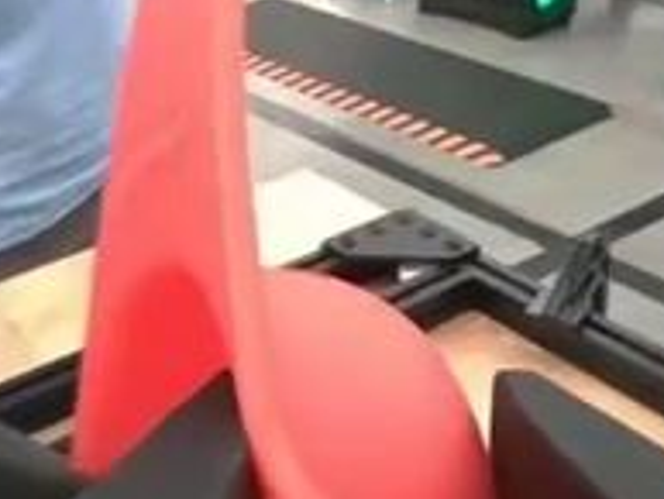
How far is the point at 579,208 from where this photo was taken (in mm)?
2330

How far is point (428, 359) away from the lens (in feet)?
0.367

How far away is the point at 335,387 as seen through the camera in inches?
4.02

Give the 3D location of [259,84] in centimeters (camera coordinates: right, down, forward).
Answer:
(-20.0, -44.5, 298.4)

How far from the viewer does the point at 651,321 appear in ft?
6.427

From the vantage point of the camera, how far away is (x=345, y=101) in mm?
2871

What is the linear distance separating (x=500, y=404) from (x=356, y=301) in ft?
0.060

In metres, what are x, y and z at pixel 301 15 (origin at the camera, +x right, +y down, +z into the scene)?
(-0.103, -0.735, 3.479)

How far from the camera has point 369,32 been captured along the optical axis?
3300 mm

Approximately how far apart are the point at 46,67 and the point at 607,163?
6.669 ft

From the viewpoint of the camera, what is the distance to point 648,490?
0.083 metres

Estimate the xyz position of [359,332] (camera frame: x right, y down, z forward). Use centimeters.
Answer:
(0.2, 0.8, 10.9)

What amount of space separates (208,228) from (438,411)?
0.028m

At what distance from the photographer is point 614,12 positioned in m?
3.377

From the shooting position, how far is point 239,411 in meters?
0.097

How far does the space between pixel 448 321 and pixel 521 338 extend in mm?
37
